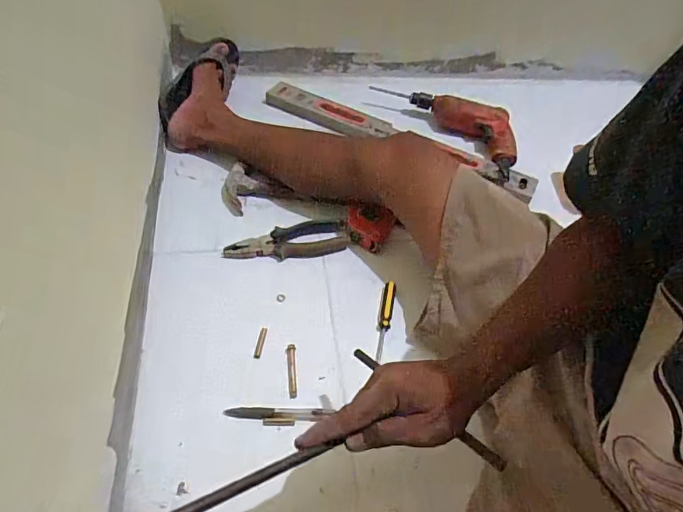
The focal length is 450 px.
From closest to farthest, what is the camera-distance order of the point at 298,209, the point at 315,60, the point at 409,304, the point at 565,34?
the point at 409,304 < the point at 298,209 < the point at 315,60 < the point at 565,34

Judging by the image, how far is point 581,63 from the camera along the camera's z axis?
3.636 ft

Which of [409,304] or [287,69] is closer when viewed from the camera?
[409,304]

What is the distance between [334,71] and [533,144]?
604 millimetres

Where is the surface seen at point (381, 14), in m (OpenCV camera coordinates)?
(0.072, -0.442, 0.815)

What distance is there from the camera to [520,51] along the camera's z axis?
3.470ft

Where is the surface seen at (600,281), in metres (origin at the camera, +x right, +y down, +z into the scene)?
(0.229, 0.022, 0.395)

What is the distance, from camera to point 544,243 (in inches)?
21.60

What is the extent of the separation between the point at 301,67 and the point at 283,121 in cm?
12.8

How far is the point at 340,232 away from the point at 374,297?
11.6 centimetres

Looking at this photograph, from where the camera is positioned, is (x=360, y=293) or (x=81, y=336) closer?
(x=360, y=293)

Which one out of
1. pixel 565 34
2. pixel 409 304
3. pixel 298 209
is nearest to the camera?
pixel 409 304

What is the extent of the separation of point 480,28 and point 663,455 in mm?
919

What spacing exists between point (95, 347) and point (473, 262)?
702 mm

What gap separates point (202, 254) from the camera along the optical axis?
2.252ft

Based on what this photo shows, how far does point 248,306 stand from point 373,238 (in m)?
0.218

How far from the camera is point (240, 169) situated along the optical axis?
0.765 metres

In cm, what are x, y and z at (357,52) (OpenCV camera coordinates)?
(3.5, -44.8, 97.8)

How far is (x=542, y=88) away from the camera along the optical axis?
3.696 ft

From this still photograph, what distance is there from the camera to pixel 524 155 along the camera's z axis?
1.257m

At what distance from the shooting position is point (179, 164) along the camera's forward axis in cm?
77.1

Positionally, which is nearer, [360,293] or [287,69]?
[360,293]

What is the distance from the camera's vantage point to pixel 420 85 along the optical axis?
1.068 metres
